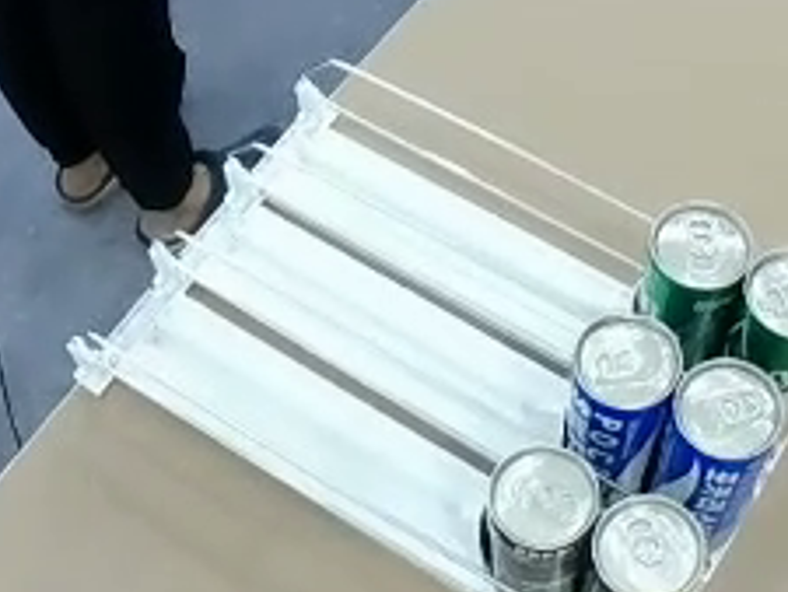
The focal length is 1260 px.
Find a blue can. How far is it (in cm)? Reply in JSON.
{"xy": [625, 359], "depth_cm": 58.9}
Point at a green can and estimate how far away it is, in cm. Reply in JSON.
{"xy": [702, 246], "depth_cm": 61.6}
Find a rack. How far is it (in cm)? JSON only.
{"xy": [369, 324], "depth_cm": 75.2}
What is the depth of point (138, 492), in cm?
71.0
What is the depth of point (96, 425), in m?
0.730
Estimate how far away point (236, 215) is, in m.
0.789
